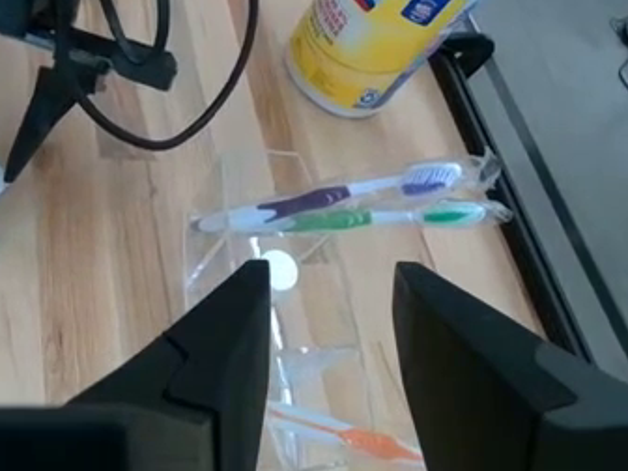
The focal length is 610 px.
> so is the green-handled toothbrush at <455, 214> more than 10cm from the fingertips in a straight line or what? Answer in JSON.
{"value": true}
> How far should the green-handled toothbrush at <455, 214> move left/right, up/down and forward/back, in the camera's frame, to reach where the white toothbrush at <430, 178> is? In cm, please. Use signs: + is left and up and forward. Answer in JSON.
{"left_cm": 0.9, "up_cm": 1.8, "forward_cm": 1.2}
